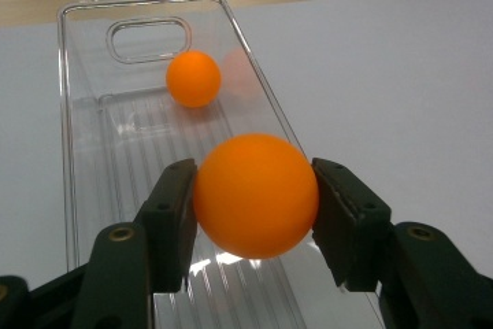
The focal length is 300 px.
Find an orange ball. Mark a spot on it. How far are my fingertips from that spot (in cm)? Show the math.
Where the fingertips would meet: at (251, 181), depth: about 11.2 cm
Orange ball: at (193, 71), depth: about 20.1 cm
Forward = object depth - fingertip depth = 20.1 - 11.2 = 8.9 cm
Right of the fingertips: about -3.1 cm
Down from the fingertips: about -6.9 cm
Total distance = sqrt(forward^2 + right^2 + down^2) = sqrt(8.9^2 + (-3.1)^2 + (-6.9)^2) = 11.7 cm
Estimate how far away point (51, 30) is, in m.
0.262
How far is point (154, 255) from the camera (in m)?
0.073
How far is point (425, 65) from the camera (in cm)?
28.8
